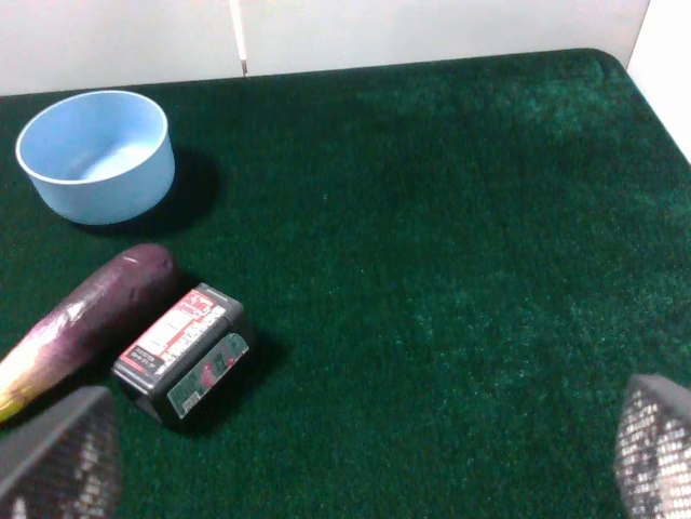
Is there more horizontal room between the green cloth at x=464, y=271 and the right edge of the photo than between it and the left edge? No
Moving sideways, through which edge could the eggplant leave the frame only after the longer trip: left or right? Right
